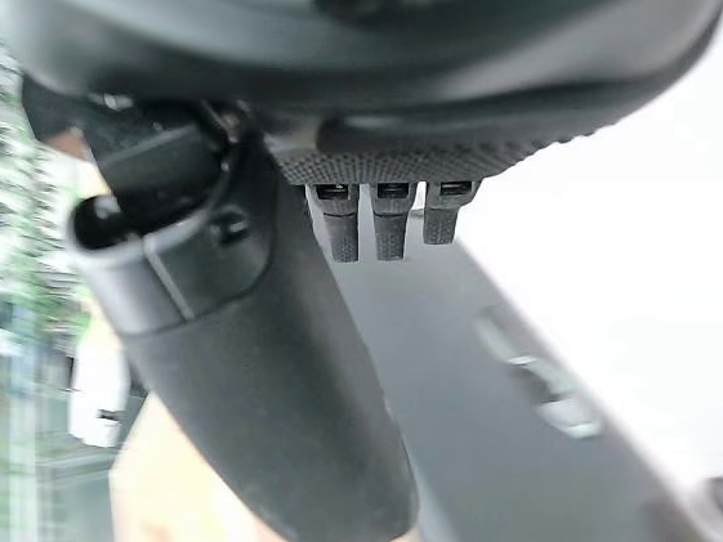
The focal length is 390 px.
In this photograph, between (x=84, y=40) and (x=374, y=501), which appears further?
(x=374, y=501)

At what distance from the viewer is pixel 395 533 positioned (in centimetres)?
9.8

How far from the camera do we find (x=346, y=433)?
3.02 inches

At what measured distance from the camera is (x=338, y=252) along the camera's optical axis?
14.6cm

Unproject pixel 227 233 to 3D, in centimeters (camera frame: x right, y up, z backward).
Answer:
(-1.9, 0.5, -5.4)

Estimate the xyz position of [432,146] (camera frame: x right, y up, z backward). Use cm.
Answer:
(1.2, 2.1, -6.8)

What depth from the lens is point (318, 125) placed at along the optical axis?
6.1 centimetres

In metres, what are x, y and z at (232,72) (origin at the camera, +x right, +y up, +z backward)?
(-0.015, 0.023, -0.047)

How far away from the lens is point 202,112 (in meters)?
0.05

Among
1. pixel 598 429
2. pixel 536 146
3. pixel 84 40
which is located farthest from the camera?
pixel 598 429

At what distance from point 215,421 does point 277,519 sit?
32 mm

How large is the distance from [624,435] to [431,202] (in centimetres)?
60.0

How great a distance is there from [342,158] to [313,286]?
0.03 m

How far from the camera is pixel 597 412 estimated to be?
571 millimetres

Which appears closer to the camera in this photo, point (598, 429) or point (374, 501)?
point (374, 501)

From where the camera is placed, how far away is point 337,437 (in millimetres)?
75

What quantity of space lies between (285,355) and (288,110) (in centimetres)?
3.7

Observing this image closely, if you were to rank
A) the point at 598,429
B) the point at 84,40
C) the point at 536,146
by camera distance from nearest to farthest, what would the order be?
1. the point at 84,40
2. the point at 536,146
3. the point at 598,429

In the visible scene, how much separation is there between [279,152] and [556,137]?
0.05 meters

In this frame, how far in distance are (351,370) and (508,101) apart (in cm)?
5.2

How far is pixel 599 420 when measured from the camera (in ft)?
1.84

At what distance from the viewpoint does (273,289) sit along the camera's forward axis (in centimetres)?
5.9

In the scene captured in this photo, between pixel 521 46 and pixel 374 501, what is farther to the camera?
pixel 374 501
